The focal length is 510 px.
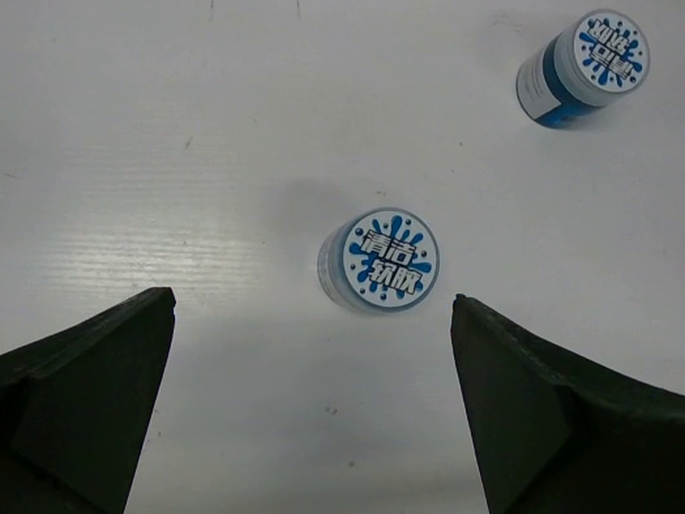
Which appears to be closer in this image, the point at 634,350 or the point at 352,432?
the point at 352,432

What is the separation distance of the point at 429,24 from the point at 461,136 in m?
0.094

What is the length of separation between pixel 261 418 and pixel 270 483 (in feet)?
0.144

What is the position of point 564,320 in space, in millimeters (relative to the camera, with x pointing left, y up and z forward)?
(-174, -50, 405)

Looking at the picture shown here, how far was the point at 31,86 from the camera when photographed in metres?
0.335

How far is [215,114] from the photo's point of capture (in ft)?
1.183

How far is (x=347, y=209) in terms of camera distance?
0.375 metres

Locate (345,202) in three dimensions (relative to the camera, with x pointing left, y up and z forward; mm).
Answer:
(-2, 40, 375)

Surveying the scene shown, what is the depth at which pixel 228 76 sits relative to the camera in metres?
0.365

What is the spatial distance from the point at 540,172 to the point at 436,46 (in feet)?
0.429

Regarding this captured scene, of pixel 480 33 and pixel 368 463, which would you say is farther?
pixel 480 33

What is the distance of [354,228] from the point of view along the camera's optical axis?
0.304 metres

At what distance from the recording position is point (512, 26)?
41.8cm

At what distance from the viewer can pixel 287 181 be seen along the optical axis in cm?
36.7

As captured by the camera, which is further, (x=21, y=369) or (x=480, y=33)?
(x=480, y=33)

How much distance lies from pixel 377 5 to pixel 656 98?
256mm

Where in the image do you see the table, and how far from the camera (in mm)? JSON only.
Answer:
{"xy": [108, 124], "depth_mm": 344}

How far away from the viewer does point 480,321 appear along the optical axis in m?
0.120

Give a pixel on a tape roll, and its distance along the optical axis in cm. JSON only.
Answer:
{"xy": [380, 260], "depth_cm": 30.6}
